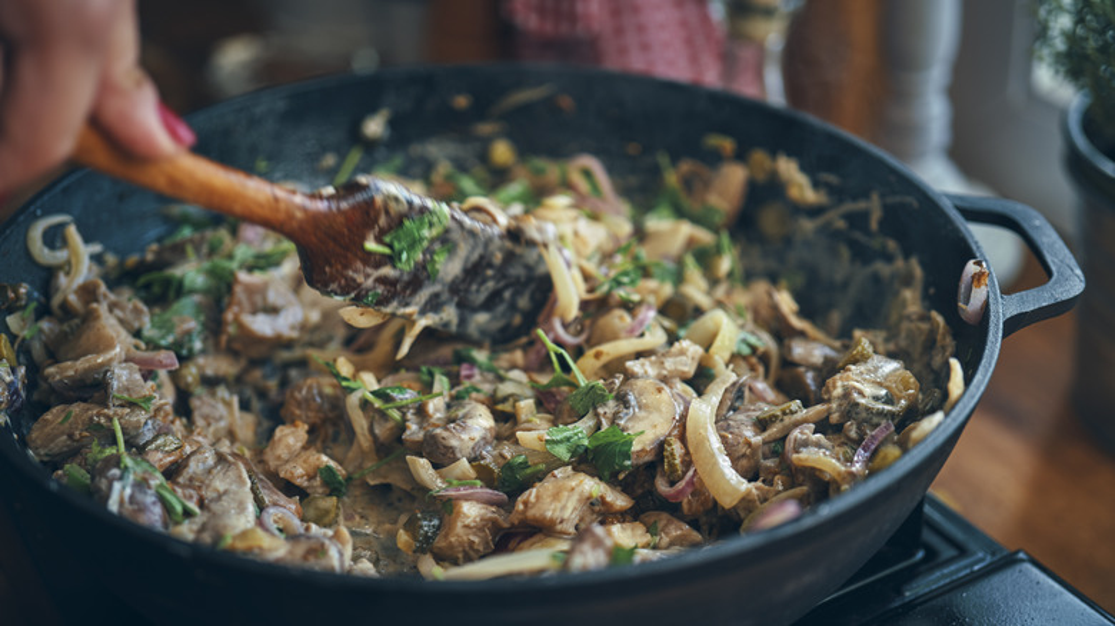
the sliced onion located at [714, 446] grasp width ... 1 centimeter
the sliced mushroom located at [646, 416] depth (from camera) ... 45 centimeters
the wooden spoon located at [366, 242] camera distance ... 46 centimeters
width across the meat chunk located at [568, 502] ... 2 centimeters
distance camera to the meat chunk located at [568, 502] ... 43 centimeters
